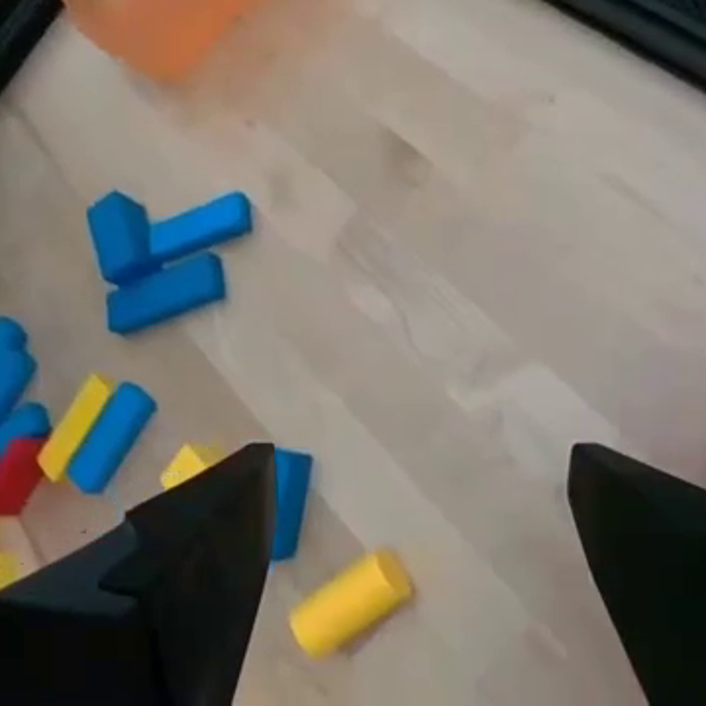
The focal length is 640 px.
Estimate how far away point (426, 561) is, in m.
0.339
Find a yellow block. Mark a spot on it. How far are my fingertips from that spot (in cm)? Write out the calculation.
Where the fingertips would meet: pixel (432, 465), depth ≈ 10.9 cm
Yellow block: pixel (365, 591), depth ≈ 32.1 cm
Forward = object depth - fingertip depth = 32.1 - 10.9 = 21.2 cm
Right of the fingertips ≈ -1.3 cm
Down from the fingertips ≈ 10.0 cm
Straight-line distance = √(forward² + right² + down²) = √(21.2² + (-1.3)² + 10.0²) = 23.5 cm
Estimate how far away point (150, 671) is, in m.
0.058
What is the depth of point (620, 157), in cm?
33.8
